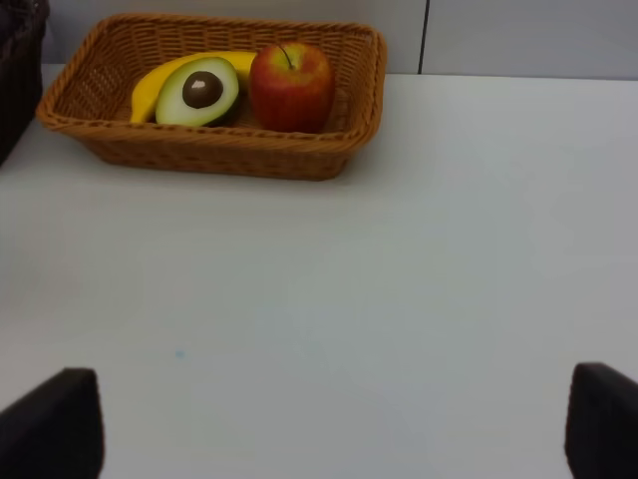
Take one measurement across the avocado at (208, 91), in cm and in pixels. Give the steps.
Physical span ≈ 7.5 cm
Opposite edges: (159, 91), (238, 91)
Span in the image = 238 − 159 = 79 px
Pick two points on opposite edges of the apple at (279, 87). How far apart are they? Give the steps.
Physical span ≈ 7.9 cm
Opposite edges: (249, 87), (335, 87)
Span in the image = 335 − 249 = 86 px
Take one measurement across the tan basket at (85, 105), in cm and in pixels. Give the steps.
Physical span ≈ 29.8 cm
Opposite edges: (54, 83), (381, 105)
Span in the image = √((381 − 54)² + (105 − 83)²) = 328 px
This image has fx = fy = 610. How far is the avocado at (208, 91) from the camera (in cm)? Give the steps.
Distance = focal length × physical span / span in the image = 610 × 7.5 / 79 = 57.9 cm
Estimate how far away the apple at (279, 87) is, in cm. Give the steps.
Distance = focal length × physical span / span in the image = 610 × 7.9 / 86 = 56.0 cm
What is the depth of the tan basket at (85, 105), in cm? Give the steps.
Distance = focal length × physical span / span in the image = 610 × 29.8 / 328 = 55.4 cm
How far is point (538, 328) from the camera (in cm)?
46.9
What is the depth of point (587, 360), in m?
0.450
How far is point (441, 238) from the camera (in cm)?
52.9
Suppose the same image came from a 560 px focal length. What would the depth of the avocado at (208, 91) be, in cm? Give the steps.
Distance = focal length × physical span / span in the image = 560 × 7.5 / 79 = 53.2 cm
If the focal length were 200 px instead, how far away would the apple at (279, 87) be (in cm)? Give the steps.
Distance = focal length × physical span / span in the image = 200 × 7.9 / 86 = 18.4 cm
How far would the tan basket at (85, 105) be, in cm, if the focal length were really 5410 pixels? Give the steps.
Distance = focal length × physical span / span in the image = 5410 × 29.8 / 328 = 491.5 cm
